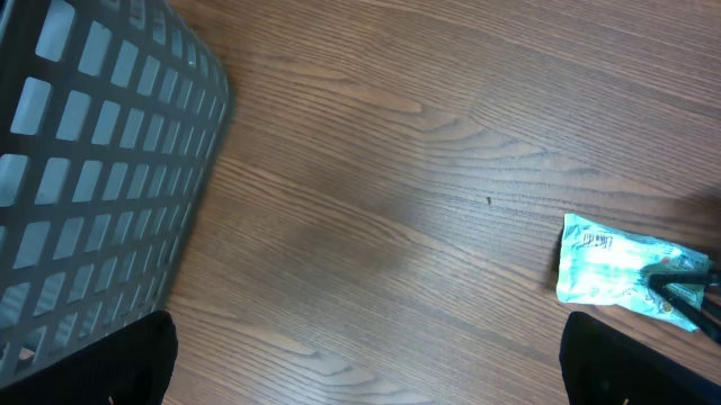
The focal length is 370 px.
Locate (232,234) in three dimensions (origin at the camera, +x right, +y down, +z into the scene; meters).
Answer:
(-0.144, 0.034, 0.404)

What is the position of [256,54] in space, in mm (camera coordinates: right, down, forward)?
(-116, -163, 397)

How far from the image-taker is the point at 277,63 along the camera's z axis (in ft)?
1.296

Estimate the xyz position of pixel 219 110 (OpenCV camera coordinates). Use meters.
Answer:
(-0.141, -0.091, 0.358)

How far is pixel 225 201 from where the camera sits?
40.5cm

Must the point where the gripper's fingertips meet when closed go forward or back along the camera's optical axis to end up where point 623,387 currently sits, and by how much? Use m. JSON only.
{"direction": "back", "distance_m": 0.027}

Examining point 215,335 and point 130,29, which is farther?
point 215,335

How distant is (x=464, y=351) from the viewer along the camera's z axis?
37.9 cm

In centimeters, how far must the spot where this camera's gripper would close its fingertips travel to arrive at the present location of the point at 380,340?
31.5

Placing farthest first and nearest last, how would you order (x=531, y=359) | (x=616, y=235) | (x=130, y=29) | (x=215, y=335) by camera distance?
(x=215, y=335) → (x=531, y=359) → (x=616, y=235) → (x=130, y=29)

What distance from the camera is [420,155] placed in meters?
0.380

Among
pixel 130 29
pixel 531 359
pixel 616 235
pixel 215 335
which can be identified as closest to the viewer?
pixel 130 29

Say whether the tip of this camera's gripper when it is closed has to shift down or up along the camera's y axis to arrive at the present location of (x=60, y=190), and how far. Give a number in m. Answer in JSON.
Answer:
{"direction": "up", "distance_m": 0.041}

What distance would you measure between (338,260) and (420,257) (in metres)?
0.087

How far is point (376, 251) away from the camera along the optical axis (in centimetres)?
38.7

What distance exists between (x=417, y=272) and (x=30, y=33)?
33.5cm

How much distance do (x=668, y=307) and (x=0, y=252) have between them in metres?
0.505

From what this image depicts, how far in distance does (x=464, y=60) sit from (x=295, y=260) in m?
0.275

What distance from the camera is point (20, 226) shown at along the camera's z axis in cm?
18.7

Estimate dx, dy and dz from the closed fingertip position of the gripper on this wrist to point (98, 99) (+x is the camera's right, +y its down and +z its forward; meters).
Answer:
(-0.149, -0.093, 0.111)

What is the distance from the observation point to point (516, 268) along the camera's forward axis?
372mm

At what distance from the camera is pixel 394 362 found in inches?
15.26

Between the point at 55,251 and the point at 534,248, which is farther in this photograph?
the point at 534,248

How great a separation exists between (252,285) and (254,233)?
0.057 metres

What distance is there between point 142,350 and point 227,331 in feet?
1.177

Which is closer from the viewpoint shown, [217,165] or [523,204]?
[523,204]

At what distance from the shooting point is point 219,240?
0.407m
